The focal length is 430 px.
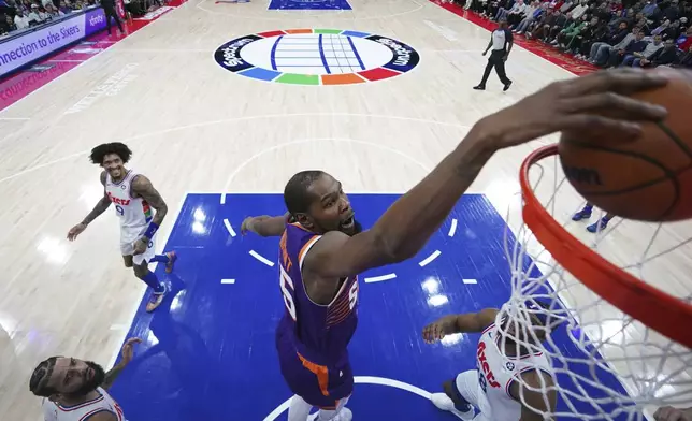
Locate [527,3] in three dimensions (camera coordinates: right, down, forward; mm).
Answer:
(6393, -7303, 15258)

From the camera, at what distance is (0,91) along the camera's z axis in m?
8.55

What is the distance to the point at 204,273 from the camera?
14.0 feet

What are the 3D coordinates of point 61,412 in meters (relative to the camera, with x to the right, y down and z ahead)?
(-1.45, 1.03, 2.21)

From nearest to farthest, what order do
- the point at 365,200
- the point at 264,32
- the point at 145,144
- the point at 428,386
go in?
1. the point at 428,386
2. the point at 365,200
3. the point at 145,144
4. the point at 264,32

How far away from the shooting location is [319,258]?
150 cm

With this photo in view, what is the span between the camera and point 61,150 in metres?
6.47

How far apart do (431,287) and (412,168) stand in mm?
2414

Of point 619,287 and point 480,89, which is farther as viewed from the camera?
point 480,89

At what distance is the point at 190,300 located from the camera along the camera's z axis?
13.0 ft

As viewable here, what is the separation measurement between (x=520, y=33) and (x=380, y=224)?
15.6 meters

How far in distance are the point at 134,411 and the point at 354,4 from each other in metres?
17.7

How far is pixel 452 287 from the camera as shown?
13.6 feet

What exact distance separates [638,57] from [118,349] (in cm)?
1174

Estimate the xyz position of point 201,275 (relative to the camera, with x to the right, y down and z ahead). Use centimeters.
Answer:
(-141, 64, 423)

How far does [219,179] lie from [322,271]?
183 inches

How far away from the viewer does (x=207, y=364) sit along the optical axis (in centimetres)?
341

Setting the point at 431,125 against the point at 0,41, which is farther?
the point at 0,41

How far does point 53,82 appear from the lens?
9.04 meters

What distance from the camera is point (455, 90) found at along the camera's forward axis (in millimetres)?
9023

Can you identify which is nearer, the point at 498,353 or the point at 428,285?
the point at 498,353

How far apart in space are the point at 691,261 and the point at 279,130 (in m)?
5.74

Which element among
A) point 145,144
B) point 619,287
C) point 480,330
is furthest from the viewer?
point 145,144
